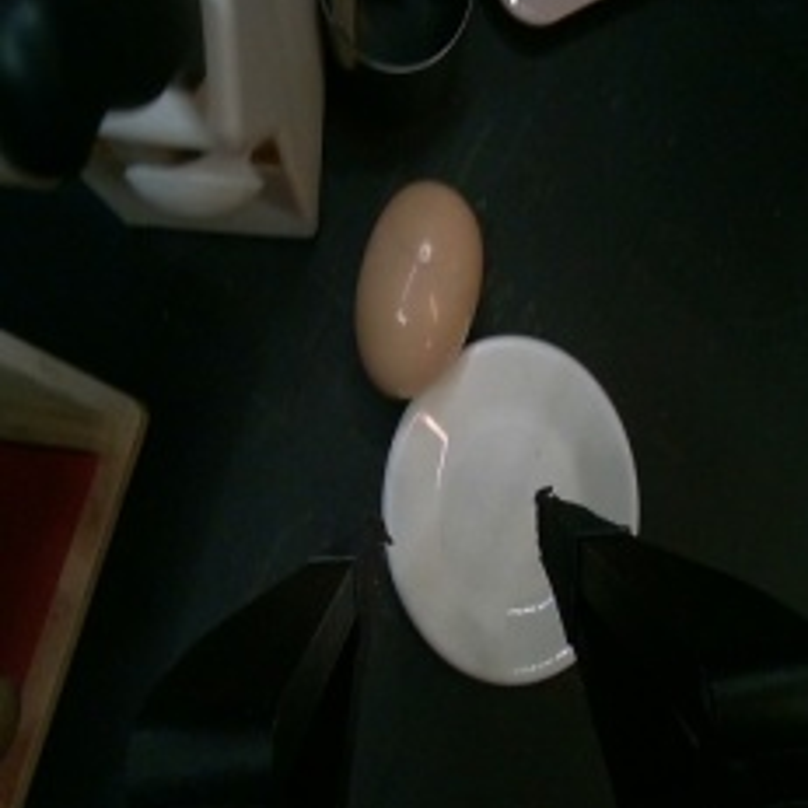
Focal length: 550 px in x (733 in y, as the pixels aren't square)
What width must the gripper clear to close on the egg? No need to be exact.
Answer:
4 cm
